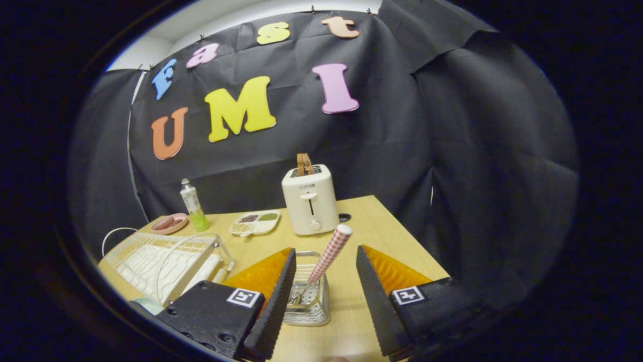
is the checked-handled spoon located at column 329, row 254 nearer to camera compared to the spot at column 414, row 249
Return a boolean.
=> True
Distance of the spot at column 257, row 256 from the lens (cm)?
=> 34.2 centimeters
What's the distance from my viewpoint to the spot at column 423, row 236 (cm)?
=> 82.2 centimeters
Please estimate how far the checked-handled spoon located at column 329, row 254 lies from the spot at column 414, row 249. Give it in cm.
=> 25.4 centimeters
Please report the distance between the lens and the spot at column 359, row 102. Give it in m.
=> 0.699 meters
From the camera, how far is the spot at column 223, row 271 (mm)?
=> 272 millimeters
